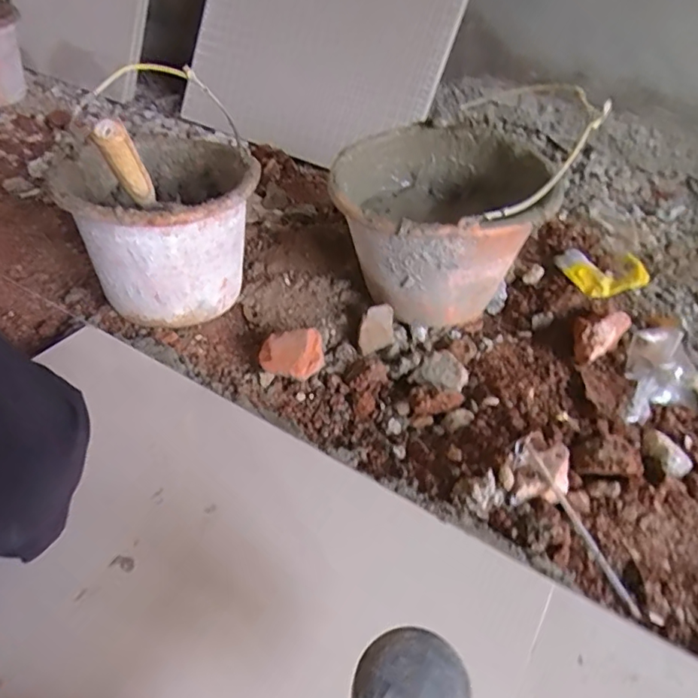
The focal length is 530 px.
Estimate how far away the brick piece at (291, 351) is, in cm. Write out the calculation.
Edges: (258, 355), (324, 355)
True size ≈ 8.7 cm
Size in pixels = 324 − 258 = 66 px
Distance from the camera = focal length × true size / size in pixels = 530 × 8.7 / 66 = 69.9 cm
